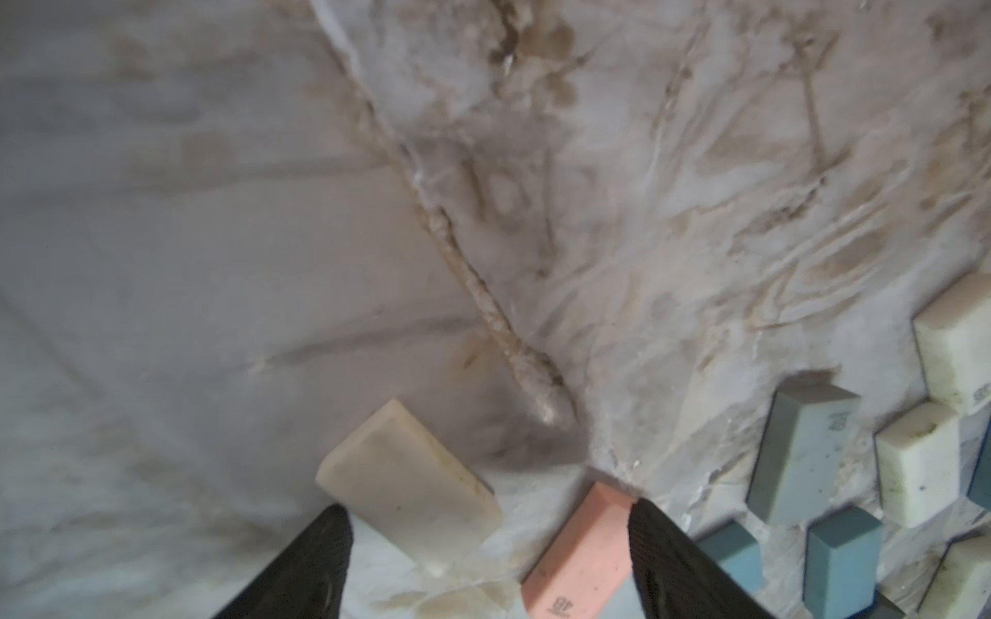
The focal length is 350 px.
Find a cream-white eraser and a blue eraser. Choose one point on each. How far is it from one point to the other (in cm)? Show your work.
Cream-white eraser: pixel (390, 473), depth ≈ 8.8 cm
Blue eraser: pixel (848, 536), depth ≈ 13.3 cm
Gap in the image plane ≈ 16.7 cm
Depth gap = 13.3 − 8.8 = 4.5 cm
Straight-line distance = √(gap in the image plane² + depth gap²) = √(16.7² + 4.5²) = 17.3 cm
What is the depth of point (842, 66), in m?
0.086
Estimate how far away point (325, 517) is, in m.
0.088
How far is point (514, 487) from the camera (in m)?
0.104
